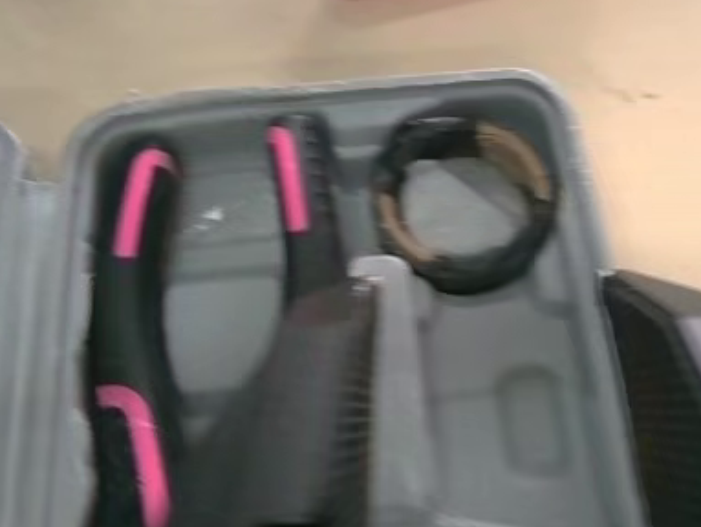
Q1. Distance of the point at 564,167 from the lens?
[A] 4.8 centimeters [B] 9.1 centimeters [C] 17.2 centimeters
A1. C

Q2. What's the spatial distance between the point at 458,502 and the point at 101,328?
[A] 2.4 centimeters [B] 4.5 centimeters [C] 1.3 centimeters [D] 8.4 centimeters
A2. D

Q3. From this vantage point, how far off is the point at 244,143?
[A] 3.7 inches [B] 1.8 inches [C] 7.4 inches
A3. C

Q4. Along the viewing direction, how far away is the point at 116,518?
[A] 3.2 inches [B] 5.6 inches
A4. B

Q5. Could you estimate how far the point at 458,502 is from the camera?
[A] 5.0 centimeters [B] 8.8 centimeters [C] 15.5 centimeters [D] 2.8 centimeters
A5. C

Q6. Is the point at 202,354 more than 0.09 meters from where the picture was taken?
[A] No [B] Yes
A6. B

